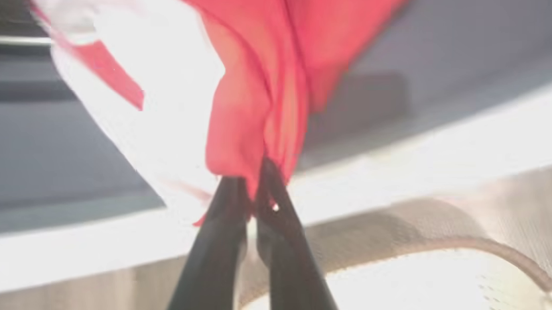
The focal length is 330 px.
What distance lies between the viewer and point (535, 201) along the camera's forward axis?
1.422 ft

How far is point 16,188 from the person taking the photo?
0.144 meters

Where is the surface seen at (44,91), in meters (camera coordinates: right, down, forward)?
(-0.119, -0.033, 0.161)

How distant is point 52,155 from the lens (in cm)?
15.0

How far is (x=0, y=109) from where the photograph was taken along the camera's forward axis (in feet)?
0.494

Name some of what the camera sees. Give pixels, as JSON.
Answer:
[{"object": "clothes", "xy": [250, 45]}]

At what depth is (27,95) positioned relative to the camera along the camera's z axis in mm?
157

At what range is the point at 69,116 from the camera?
0.158 metres

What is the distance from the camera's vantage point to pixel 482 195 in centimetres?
44.0

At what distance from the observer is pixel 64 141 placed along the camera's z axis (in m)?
0.154
